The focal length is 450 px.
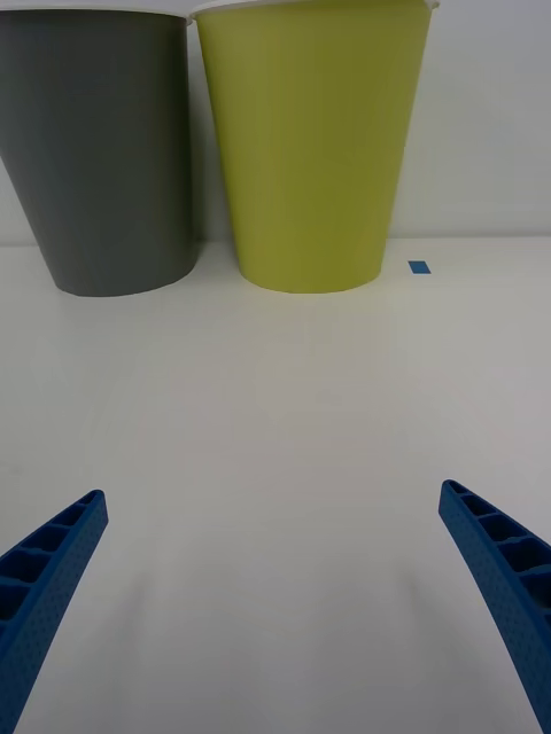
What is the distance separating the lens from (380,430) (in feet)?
0.901

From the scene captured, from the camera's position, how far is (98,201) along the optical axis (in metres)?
0.398

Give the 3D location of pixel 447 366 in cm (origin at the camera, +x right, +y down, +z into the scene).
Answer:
(12.8, -0.1, 33.2)

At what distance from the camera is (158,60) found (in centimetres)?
36.6

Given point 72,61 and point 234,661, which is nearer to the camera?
point 234,661

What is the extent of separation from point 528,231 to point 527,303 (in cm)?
21.9

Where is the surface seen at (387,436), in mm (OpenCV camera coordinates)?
(68, 41, 271)

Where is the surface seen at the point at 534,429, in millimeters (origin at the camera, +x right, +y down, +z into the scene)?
(158, 37, 272)

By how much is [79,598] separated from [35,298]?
354 mm

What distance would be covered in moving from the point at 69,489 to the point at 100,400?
0.260 feet

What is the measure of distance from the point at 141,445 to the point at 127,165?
25.9 centimetres

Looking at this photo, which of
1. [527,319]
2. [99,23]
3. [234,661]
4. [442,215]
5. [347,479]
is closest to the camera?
[234,661]

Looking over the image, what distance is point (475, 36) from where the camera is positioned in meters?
0.461

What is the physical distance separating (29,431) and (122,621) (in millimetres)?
151

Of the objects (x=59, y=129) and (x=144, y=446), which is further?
(x=59, y=129)

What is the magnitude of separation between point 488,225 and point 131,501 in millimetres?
549

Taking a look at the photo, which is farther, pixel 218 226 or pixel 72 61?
pixel 218 226

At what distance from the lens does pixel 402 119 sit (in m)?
0.382

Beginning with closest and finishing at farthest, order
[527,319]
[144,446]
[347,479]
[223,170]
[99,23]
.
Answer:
[347,479] < [144,446] < [99,23] < [527,319] < [223,170]

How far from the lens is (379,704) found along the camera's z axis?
156 millimetres

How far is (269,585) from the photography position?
19.4 cm

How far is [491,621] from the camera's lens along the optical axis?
7.02 inches

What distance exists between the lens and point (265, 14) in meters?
0.313
